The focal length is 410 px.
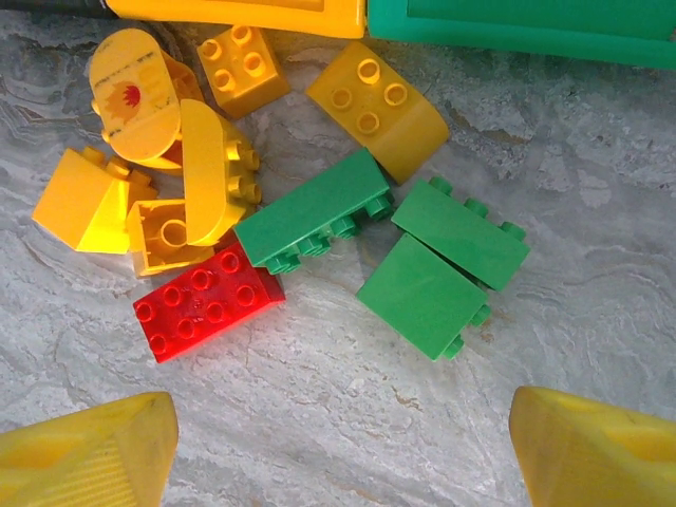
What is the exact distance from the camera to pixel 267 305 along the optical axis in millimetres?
182

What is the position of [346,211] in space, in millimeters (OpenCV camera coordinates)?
(3, -16, 161)

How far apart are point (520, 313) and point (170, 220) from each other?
0.161 m

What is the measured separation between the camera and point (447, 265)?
15.1 cm

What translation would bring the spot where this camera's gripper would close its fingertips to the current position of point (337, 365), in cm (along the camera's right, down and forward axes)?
(-0.2, 1.6, 9.7)

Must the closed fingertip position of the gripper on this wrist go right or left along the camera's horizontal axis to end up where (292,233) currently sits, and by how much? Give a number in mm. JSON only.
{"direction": "left", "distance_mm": 20}

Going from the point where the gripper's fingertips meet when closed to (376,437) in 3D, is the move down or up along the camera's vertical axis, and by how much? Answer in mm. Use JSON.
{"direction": "down", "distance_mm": 47}

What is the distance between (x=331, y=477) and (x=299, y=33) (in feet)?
0.697

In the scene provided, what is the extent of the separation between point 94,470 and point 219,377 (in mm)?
142

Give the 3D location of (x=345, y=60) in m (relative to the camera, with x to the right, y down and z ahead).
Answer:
(0.003, -0.083, 0.177)

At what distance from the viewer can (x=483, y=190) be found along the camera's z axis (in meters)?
0.180

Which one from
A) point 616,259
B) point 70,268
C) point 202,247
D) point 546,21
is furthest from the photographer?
point 70,268

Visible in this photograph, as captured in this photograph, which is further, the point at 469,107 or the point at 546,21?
the point at 469,107

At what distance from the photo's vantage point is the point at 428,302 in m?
0.152

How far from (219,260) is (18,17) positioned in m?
0.203

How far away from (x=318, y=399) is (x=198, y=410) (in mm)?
63

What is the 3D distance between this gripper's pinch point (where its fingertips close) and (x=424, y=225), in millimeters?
82

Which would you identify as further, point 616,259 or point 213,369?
point 213,369

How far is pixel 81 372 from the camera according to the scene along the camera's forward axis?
22.0cm

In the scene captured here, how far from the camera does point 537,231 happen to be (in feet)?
0.571

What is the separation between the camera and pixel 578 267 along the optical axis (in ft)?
0.558

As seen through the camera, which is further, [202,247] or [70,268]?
[70,268]

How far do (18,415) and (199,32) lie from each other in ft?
0.761

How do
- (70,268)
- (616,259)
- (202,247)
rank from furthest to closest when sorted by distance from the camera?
(70,268), (202,247), (616,259)

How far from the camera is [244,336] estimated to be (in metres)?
0.201

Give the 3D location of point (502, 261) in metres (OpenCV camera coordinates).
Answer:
(0.058, 0.003, 0.147)

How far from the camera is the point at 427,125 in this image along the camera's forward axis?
0.172 m
